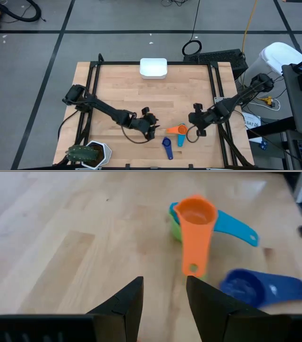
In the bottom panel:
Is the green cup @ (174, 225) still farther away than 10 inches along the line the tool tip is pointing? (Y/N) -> N.
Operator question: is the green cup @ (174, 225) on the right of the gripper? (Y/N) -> Y.
